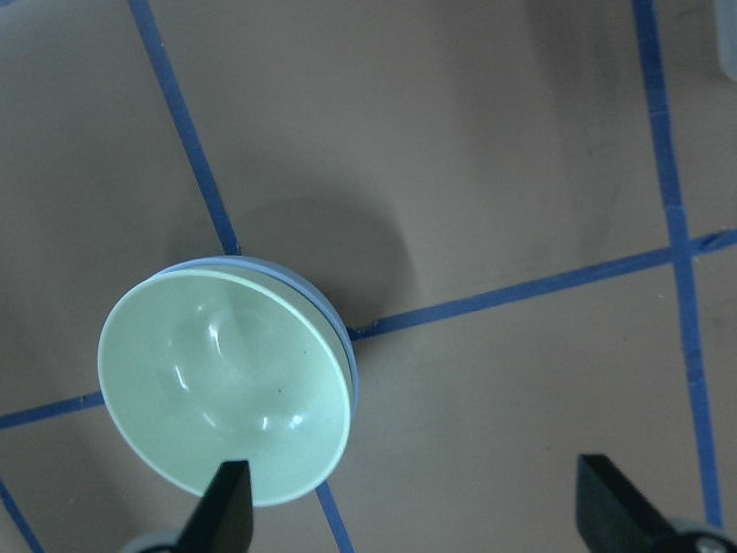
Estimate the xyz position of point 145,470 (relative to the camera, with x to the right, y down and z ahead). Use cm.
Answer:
(-15.8, 13.6, 37.5)

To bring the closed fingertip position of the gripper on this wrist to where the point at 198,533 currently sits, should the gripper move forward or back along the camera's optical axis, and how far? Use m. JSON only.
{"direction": "back", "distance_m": 0.049}

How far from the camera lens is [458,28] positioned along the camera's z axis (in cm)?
26.9

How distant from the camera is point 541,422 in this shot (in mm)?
333

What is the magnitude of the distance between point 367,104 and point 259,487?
0.216 metres

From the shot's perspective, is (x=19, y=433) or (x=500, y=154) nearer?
(x=500, y=154)

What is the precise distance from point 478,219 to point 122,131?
205mm

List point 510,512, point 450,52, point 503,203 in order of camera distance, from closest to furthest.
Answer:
point 450,52, point 503,203, point 510,512

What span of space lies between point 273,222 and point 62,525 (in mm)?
291

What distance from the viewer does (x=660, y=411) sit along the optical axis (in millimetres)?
324

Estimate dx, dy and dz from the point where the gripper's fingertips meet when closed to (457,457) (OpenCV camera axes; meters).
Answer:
(0.044, 0.060, 0.187)

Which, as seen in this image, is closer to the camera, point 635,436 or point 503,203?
point 503,203

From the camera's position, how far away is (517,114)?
0.279 meters

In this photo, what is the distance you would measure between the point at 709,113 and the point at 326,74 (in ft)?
0.646

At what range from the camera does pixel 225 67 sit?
0.934ft

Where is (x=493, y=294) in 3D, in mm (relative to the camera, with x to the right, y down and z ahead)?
(71, 10, 310)

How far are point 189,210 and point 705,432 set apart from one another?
338mm

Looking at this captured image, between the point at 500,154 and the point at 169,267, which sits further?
the point at 169,267

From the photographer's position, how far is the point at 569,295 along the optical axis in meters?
0.306

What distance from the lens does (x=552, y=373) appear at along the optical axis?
322 millimetres

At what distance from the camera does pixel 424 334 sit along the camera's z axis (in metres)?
0.322

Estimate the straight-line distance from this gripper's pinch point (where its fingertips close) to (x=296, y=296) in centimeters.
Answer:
11.5

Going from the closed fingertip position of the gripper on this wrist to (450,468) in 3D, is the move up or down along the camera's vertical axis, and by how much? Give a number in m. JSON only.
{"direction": "down", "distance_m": 0.068}

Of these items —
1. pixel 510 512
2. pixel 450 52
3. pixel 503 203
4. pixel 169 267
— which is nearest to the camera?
pixel 450 52

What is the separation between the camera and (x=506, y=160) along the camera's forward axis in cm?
28.7

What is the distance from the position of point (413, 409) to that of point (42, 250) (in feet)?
0.821

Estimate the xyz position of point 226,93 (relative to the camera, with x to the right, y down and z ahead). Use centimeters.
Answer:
(-7.8, -9.8, 28.9)
